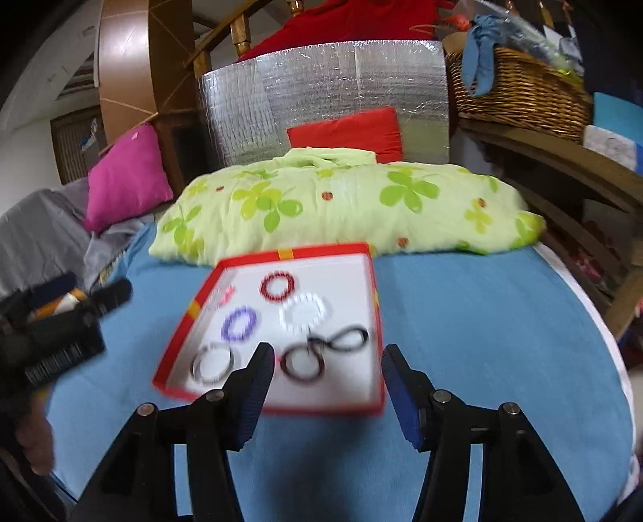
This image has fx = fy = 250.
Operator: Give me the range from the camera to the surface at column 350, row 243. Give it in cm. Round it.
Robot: 39 cm or so.
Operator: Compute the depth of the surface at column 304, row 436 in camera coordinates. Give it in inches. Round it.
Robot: 8 in.
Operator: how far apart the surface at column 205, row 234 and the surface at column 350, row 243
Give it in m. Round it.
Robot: I get 0.27 m.
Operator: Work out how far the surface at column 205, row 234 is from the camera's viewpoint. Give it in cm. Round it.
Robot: It's about 42 cm away.
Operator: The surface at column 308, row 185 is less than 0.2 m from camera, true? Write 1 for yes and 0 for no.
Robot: 0
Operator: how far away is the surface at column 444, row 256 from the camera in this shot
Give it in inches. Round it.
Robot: Roughly 15 in.
